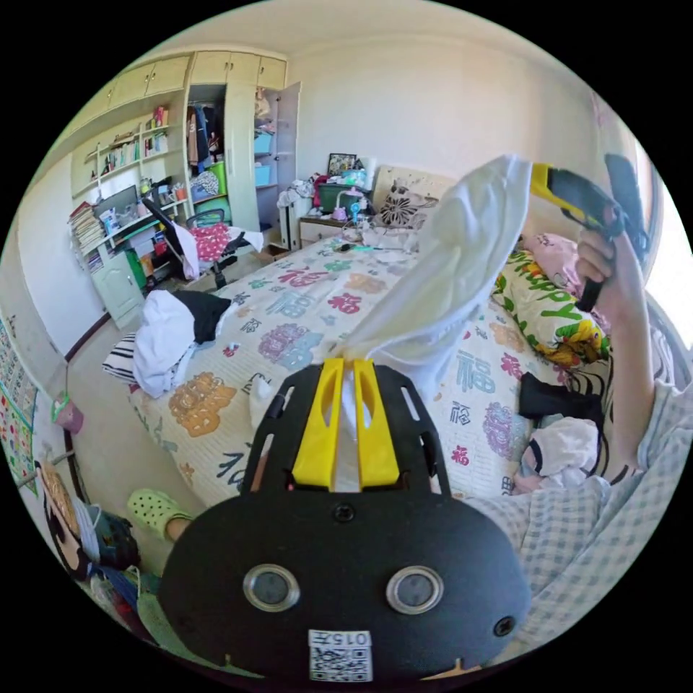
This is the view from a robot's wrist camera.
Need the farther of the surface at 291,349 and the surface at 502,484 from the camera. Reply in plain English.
I think the surface at 291,349.
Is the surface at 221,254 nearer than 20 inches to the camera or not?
nope
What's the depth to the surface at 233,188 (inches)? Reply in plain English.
Its depth is about 64.0 inches.
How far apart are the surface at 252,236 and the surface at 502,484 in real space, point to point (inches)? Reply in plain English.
Estimated: 68.0 inches.
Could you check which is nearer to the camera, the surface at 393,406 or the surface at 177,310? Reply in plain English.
That would be the surface at 393,406.
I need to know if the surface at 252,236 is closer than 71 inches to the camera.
yep
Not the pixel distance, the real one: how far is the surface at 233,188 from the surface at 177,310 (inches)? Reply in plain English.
It comes to 88.2 inches.
